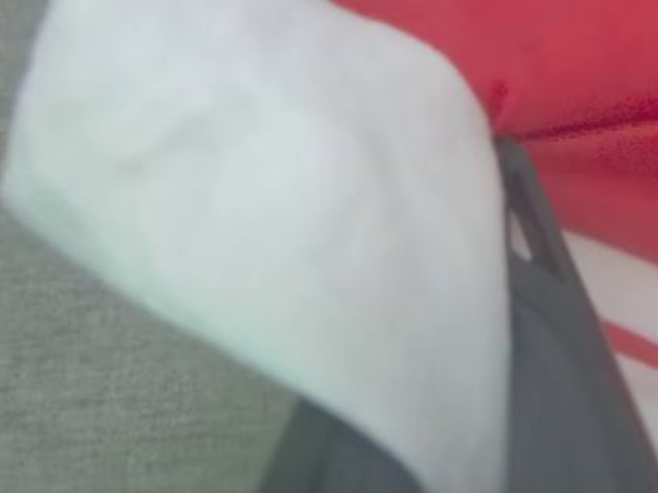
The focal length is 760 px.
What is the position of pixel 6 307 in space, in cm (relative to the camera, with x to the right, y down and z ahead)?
(-6.0, 1.1, 16.3)

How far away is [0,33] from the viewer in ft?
0.600

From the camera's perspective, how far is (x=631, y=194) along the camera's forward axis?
0.138 metres

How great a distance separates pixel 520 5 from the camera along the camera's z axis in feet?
0.469

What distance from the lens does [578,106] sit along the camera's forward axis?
0.137 meters

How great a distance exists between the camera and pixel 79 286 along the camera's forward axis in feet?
0.530

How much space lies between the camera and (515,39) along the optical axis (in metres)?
0.139

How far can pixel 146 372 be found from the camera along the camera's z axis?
15.5 centimetres

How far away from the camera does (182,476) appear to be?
150 mm

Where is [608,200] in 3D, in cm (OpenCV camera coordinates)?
(5.3, -0.8, 13.8)

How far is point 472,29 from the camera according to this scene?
0.142 metres
